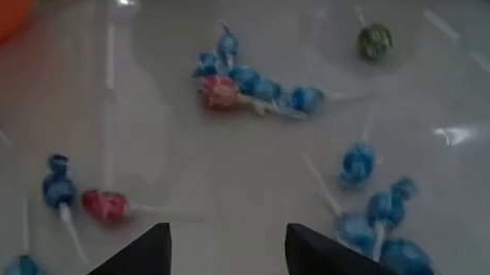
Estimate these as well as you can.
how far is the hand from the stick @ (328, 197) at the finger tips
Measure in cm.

roughly 13.5 centimeters

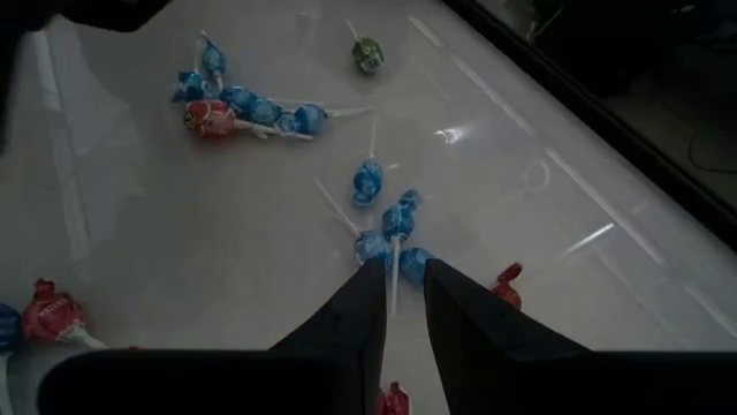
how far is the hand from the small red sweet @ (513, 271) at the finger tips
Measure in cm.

roughly 14.0 centimeters

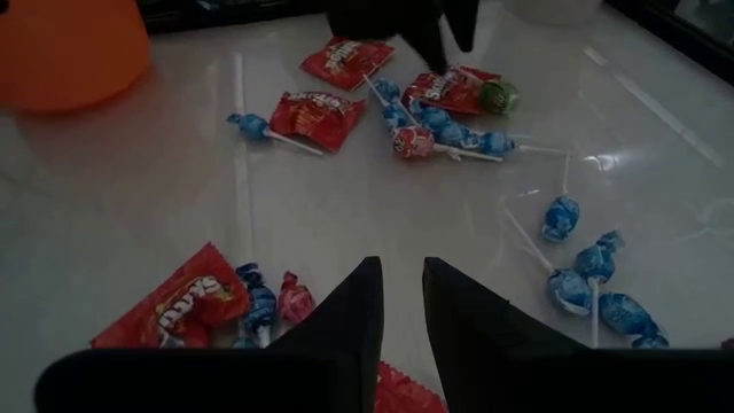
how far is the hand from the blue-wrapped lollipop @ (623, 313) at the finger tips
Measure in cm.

roughly 16.2 centimeters

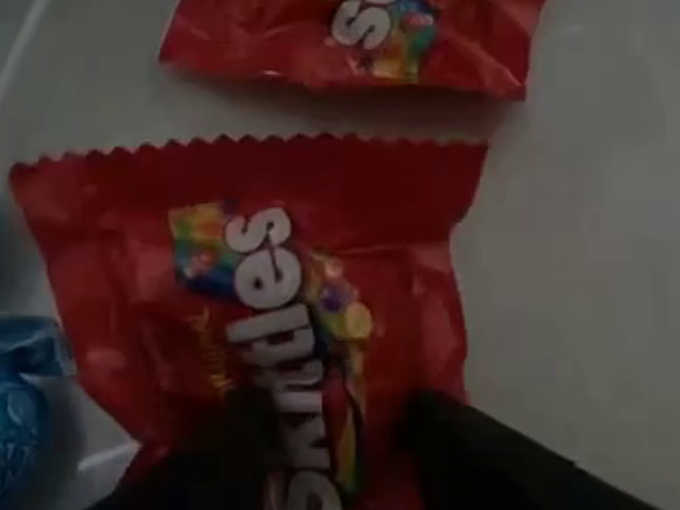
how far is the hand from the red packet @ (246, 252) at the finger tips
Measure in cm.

roughly 3.7 centimeters

